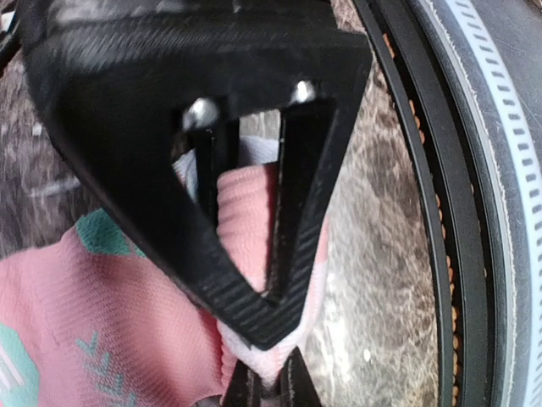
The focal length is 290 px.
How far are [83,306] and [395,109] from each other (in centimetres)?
16.3

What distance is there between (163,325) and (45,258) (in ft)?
0.180

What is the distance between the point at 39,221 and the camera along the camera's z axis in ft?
0.333

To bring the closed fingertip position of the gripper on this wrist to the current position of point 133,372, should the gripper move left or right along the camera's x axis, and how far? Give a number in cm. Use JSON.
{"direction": "left", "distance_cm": 4.9}

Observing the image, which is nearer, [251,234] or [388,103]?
[251,234]

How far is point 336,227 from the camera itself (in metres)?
0.119

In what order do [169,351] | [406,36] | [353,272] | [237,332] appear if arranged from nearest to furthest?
[237,332] < [169,351] < [353,272] < [406,36]

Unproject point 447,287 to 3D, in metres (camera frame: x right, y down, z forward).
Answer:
(0.093, 0.041, 0.123)

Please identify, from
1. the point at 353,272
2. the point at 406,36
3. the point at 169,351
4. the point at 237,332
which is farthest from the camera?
the point at 406,36

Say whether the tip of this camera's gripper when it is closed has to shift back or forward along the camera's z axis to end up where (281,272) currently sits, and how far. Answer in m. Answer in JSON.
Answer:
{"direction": "back", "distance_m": 0.024}

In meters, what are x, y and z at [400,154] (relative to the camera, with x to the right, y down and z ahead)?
(0.066, -0.024, 0.128)

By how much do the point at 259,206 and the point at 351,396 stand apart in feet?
0.334

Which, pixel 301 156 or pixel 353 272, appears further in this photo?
pixel 353 272

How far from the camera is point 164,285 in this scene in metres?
0.096

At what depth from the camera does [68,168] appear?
0.349ft

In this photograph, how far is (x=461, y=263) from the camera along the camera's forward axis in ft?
0.412

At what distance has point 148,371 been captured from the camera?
8.8cm

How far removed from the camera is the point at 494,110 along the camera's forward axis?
0.461ft

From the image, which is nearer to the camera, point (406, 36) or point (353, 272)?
point (353, 272)

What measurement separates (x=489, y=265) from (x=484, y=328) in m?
0.037

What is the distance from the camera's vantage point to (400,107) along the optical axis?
13.2 centimetres

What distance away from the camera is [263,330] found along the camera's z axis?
6.7 centimetres

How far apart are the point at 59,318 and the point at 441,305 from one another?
171 mm

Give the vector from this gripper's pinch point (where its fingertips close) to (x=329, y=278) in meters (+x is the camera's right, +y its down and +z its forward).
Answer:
(0.024, -0.024, 0.023)

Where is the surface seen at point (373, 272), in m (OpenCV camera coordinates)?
(0.047, 0.029, 0.119)

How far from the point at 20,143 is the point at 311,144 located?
0.135m

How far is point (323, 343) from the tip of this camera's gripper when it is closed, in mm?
30
